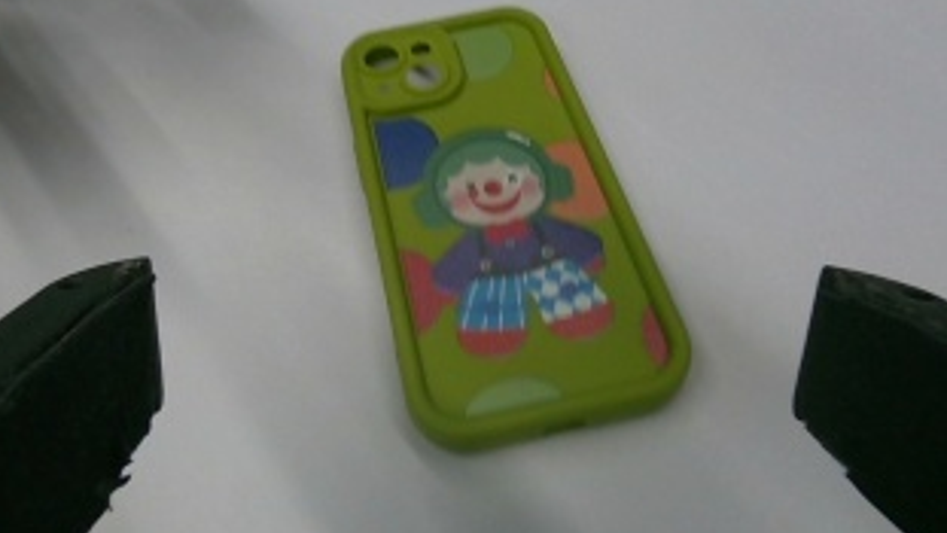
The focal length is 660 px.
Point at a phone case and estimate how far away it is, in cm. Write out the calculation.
Position in the image: (537, 327)
Edge pixels: (378, 250), (626, 200)
Span in pixels = sqrt((626 - 378)**2 + (250 - 200)**2) = 253 px
Physical span ~ 7.3 cm
Distance = focal length * physical span / span in pixels = 660 * 7.3 / 253 = 19.0 cm
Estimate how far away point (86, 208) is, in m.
0.22
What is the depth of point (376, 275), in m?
0.20
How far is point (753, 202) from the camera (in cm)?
20.2
